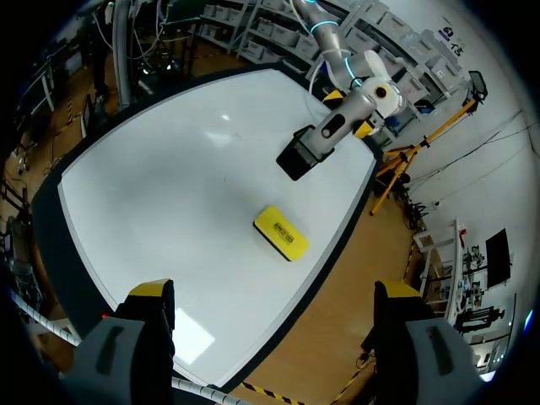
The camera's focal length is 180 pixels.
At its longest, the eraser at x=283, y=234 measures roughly 11.2 centimetres.
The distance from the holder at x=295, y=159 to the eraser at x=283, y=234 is 16.0 centimetres.
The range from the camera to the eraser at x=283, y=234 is 32.4 centimetres.
